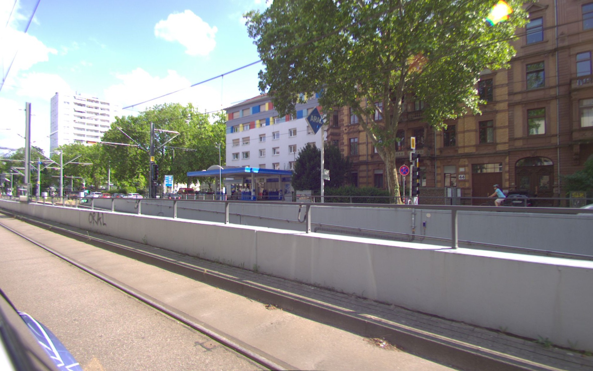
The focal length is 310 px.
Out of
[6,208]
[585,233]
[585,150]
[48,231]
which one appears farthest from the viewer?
[6,208]

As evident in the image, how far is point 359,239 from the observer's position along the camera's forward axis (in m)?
12.6

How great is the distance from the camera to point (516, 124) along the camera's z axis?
25.5 m

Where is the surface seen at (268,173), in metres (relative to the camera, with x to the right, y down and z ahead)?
(-3.71, -1.61, 48.55)

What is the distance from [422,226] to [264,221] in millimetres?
8190

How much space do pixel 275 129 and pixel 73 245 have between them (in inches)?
1934

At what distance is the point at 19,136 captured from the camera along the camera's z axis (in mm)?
19511

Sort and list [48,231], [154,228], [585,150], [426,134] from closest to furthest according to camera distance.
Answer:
1. [154,228]
2. [48,231]
3. [585,150]
4. [426,134]

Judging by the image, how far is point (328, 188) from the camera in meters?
30.3

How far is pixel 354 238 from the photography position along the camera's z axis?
12.8m

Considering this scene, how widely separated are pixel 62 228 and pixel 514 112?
31453mm

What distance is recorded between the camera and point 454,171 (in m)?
28.6

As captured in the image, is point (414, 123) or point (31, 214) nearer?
point (31, 214)

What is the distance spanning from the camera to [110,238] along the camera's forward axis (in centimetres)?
929

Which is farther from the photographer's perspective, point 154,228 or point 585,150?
point 585,150

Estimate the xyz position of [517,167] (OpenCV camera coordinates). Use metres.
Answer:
(18.74, -1.34, 25.61)

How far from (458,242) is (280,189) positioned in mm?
45081

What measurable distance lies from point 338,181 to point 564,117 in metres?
18.3

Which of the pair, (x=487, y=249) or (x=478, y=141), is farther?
(x=478, y=141)

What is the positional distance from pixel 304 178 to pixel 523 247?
23361 millimetres

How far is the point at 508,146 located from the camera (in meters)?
25.7

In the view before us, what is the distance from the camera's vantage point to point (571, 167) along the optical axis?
23.1 metres

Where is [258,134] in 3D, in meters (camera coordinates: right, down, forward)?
(-6.40, -9.41, 59.46)
